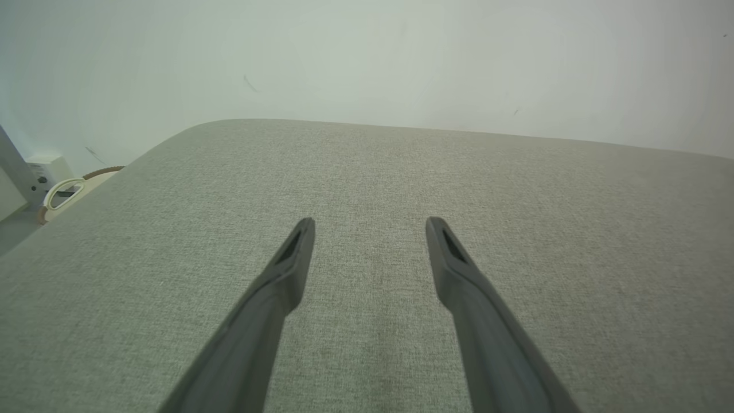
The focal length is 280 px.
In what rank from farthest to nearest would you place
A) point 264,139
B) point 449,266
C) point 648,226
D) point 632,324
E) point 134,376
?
point 264,139 → point 648,226 → point 632,324 → point 134,376 → point 449,266

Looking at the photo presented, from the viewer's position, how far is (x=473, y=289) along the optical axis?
0.250ft

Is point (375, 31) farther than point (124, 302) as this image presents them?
Yes

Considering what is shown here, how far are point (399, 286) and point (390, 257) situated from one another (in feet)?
0.08

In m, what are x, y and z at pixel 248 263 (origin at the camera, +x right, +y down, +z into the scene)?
(-0.083, 0.030, 0.197)

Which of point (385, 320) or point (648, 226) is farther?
point (648, 226)

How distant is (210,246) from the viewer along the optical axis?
0.686 ft

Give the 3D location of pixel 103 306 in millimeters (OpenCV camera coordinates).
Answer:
(-169, 54, 171)

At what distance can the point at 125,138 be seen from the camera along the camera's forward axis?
618mm

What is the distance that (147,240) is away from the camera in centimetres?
21.4

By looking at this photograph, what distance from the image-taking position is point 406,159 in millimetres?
314

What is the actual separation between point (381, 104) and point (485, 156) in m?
0.32

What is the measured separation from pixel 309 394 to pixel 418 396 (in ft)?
0.19

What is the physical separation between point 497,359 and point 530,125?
66.5cm

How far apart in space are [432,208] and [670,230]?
0.23 metres

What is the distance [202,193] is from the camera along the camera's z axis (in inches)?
10.21

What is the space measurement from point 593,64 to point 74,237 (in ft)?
2.67

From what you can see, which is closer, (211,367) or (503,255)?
(211,367)

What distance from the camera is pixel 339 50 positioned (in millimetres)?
520

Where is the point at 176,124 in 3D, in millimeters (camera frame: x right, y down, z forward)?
(-417, -218, 601)

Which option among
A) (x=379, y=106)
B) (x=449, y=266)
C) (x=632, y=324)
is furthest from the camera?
(x=379, y=106)

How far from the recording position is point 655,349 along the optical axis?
0.526 ft

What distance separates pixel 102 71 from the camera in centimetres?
53.2
